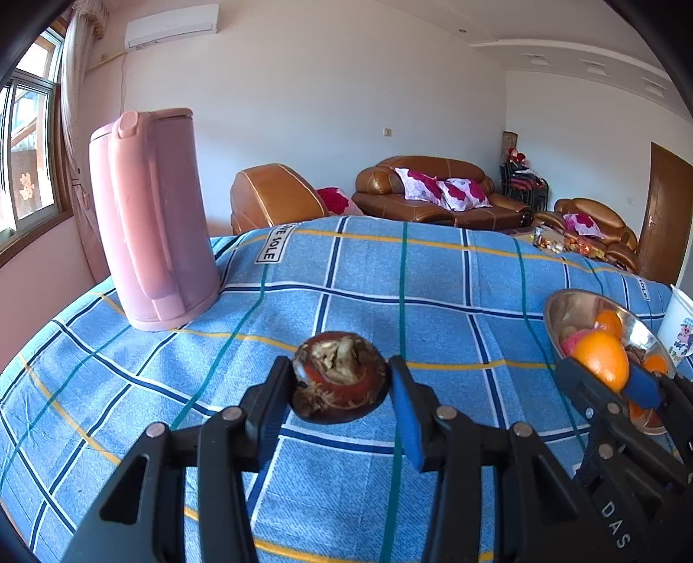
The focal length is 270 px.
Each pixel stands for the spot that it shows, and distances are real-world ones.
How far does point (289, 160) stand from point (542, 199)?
139.15 inches

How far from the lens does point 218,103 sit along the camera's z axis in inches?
63.12

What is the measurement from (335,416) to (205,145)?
2.381 metres

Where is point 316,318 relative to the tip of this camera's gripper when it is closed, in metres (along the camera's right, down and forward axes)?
(-0.022, -0.013, 0.130)

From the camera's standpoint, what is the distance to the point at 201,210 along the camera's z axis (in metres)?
0.261

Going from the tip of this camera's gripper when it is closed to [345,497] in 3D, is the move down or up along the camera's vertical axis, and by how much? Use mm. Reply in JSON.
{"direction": "down", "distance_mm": 80}

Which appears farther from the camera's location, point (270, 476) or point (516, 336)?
point (516, 336)

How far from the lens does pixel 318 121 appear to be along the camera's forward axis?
2.069 meters

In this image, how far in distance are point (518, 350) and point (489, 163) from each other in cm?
423.1

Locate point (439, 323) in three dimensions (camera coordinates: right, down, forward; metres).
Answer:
(0.100, 0.027, 0.249)

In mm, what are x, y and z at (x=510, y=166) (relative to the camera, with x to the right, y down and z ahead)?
(2530, -1917, 2950)

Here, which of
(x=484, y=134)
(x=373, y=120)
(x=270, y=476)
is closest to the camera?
(x=270, y=476)

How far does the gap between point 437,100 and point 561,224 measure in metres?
2.122

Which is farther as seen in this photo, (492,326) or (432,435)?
(492,326)

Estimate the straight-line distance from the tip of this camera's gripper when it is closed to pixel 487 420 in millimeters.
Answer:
126

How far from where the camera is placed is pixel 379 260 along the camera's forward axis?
0.983ft

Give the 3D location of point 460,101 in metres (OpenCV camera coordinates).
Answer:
(1.627, -2.598, 2.556)

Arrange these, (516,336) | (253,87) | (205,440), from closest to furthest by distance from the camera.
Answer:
(205,440)
(516,336)
(253,87)

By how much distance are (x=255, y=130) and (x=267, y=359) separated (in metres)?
2.319

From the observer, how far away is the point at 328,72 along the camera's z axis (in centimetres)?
183.8

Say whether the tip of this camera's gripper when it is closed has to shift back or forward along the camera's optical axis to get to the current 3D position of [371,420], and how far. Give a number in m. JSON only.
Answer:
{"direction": "forward", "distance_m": 0.038}

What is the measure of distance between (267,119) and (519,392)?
246.4cm

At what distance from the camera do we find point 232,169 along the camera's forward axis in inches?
77.31

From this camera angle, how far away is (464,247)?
0.296 metres

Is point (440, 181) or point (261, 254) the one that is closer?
point (261, 254)

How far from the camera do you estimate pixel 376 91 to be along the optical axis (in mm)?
2120

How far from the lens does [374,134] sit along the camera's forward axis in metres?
2.361
